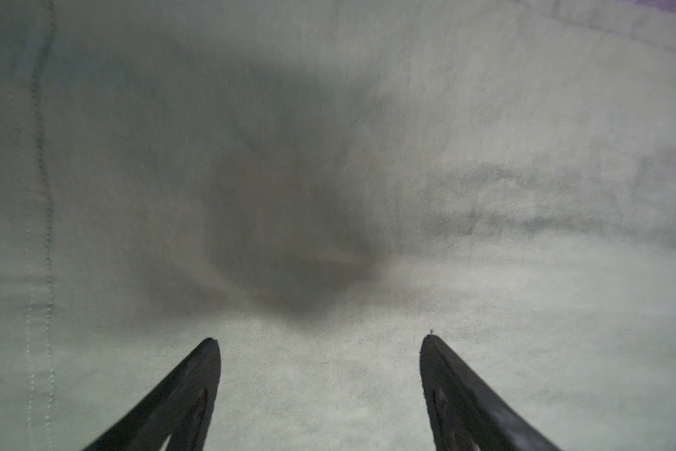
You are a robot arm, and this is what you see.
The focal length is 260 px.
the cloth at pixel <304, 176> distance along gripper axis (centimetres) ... 4.8
